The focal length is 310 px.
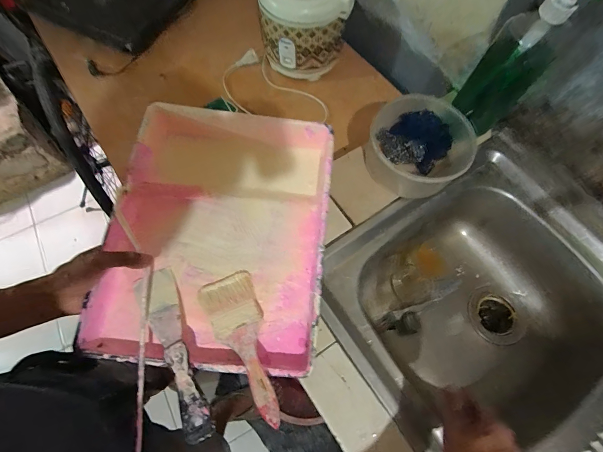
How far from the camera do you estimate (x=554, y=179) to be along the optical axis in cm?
57.2

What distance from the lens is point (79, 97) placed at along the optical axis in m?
0.750

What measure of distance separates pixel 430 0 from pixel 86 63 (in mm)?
800

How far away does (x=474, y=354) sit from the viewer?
1.920 ft

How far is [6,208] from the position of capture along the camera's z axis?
1458 mm

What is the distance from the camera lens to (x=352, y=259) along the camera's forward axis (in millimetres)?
503

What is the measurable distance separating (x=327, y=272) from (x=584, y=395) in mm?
409

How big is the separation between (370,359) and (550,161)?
0.488 metres

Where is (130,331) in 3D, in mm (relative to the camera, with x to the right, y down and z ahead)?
(-214, 133, 385)

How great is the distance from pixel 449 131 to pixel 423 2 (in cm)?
28.5

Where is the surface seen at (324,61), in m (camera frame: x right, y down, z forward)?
(0.055, -0.386, 0.717)

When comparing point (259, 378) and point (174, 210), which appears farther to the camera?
point (174, 210)

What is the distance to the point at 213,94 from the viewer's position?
0.795 m

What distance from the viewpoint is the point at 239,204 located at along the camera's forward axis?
467 mm

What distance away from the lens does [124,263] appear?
362 mm

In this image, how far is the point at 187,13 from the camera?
89.8cm

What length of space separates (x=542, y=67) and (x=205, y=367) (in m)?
0.610

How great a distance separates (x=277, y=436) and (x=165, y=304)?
999 millimetres

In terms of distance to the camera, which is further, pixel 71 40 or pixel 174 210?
pixel 71 40

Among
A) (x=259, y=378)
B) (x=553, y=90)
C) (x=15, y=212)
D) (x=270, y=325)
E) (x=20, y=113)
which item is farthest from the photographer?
(x=15, y=212)

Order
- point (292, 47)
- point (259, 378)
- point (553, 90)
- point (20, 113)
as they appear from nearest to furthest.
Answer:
1. point (259, 378)
2. point (553, 90)
3. point (292, 47)
4. point (20, 113)

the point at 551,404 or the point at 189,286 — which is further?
the point at 551,404

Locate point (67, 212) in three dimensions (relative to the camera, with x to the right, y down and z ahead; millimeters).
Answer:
(-1122, -64, 1467)
